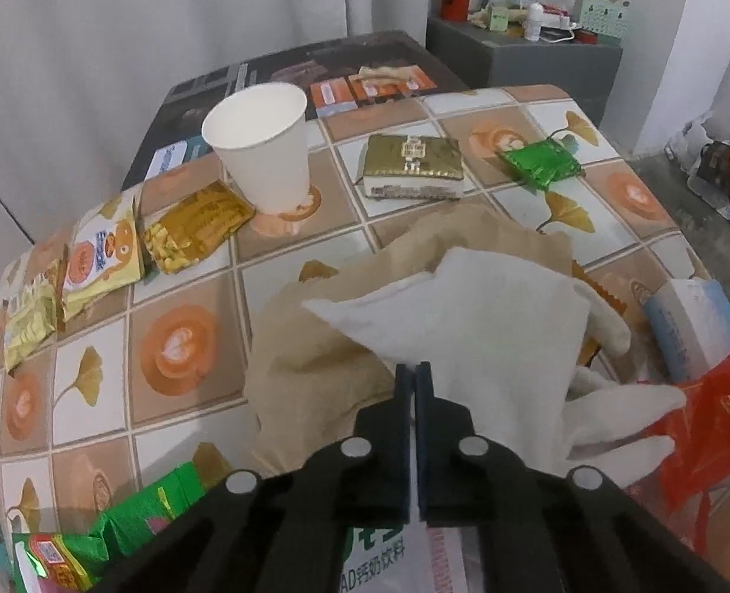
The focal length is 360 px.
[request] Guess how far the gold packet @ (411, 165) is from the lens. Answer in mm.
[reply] 253mm.
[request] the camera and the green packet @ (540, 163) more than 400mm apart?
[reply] No.
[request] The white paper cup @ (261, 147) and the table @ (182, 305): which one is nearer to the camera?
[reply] The white paper cup.
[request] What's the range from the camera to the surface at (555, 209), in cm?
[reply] 25.3cm.
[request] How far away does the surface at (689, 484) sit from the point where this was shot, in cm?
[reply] 10.0cm.
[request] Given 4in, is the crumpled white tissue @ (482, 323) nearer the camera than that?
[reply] No.
